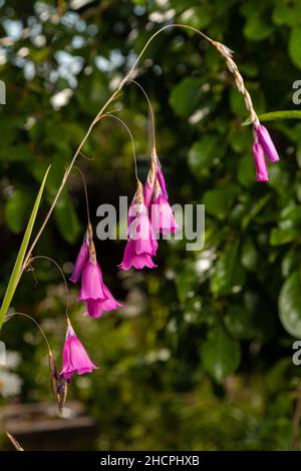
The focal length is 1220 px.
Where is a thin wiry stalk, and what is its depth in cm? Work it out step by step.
Location: (116, 93)
Edge pixels: (20, 274), (223, 45)
Apparent span = √((223 - 20)² + (274 - 45)²) = 306 px
Physical span ≈ 17.7 cm
Depth = focal length × physical span / apparent span = 1220 × 17.7 / 306 = 70.6 cm
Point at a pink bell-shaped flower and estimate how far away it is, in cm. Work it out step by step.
Location: (74, 357)
Edge pixels: (68, 321), (77, 374)
Apparent span = √((77 - 68)² + (374 - 321)²) = 54 px
Physical span ≈ 3.4 cm
Depth = focal length × physical span / apparent span = 1220 × 3.4 / 54 = 76.8 cm
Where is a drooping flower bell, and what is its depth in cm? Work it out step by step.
Location: (139, 237)
Edge pixels: (138, 269), (139, 181)
Apparent span = √((139 - 138)² + (269 - 181)²) = 88 px
Physical span ≈ 5.3 cm
Depth = focal length × physical span / apparent span = 1220 × 5.3 / 88 = 73.5 cm
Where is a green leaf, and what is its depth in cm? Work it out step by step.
Location: (220, 354)
Edge pixels: (217, 324), (222, 381)
Apparent span = √((222 - 217)² + (381 - 324)²) = 57 px
Physical span ≈ 5.1 cm
Depth = focal length × physical span / apparent span = 1220 × 5.1 / 57 = 109.2 cm
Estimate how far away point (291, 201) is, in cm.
106.3
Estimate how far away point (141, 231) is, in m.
0.744
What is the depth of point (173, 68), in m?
1.214
